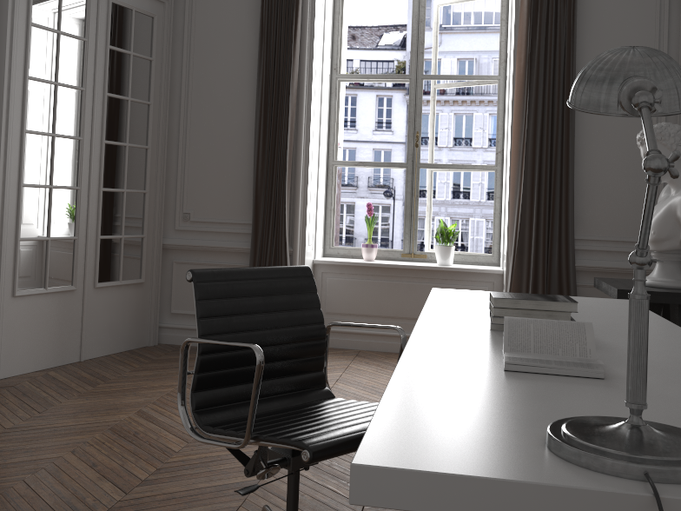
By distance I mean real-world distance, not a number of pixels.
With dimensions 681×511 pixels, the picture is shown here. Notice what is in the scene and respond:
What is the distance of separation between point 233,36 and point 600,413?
4.94 metres

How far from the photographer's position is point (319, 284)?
6181 mm

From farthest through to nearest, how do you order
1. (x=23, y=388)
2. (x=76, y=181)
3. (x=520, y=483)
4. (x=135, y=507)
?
(x=76, y=181) > (x=23, y=388) > (x=135, y=507) > (x=520, y=483)

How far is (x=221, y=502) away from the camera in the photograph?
9.69 ft

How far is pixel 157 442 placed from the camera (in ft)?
11.9

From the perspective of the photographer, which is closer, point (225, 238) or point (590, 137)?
point (590, 137)

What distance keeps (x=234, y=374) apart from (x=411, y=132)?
4.34 metres

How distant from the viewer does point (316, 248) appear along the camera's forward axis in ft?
20.3

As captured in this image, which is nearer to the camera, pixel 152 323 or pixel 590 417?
pixel 590 417

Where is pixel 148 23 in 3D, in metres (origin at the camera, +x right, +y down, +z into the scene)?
(-1.44, -1.74, 5.59)

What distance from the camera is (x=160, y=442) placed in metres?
3.61

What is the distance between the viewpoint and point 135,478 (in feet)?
10.3

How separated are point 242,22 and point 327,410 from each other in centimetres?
424

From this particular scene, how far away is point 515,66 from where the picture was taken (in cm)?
548

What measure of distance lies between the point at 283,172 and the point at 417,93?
1.40 m

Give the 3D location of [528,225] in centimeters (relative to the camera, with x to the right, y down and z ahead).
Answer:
(131, -21, 540)

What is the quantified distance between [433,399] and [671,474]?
0.51 metres

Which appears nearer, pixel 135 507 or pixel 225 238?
pixel 135 507

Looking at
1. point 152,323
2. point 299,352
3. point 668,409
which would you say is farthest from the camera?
point 152,323

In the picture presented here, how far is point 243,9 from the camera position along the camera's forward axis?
19.0ft

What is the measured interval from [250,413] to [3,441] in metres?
2.07

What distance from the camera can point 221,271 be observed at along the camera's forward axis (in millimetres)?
2289

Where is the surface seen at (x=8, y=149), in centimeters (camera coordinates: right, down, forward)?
(-199, -63, 451)
